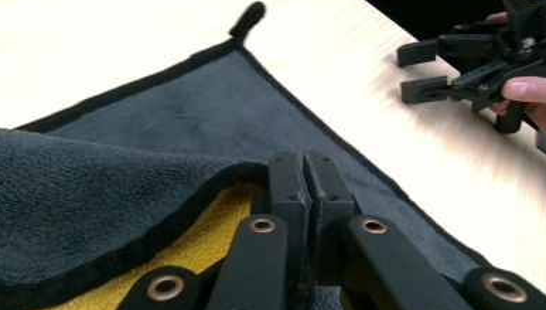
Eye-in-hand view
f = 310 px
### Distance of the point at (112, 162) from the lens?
Maybe 13.6 cm.

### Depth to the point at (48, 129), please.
I'd estimate 16.2 cm.

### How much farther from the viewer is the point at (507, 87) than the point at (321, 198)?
The point at (507, 87) is farther by 17.6 cm.

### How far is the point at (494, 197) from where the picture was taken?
I'd estimate 27.2 cm.

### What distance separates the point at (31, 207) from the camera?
Its depth is about 11.6 cm.

